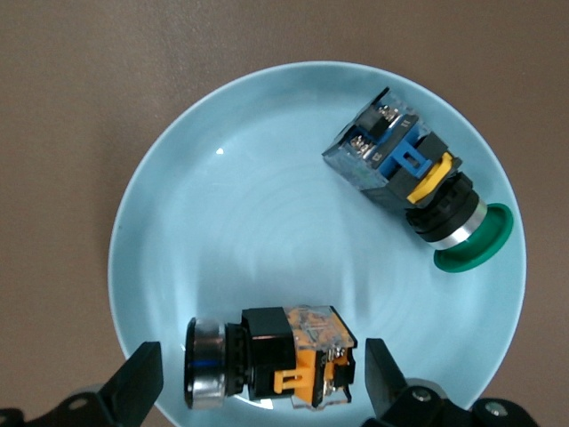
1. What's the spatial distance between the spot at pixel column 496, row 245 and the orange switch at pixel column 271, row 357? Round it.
10 centimetres.
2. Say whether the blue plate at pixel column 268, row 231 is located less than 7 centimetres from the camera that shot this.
No.
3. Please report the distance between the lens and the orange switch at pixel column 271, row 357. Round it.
13 centimetres.
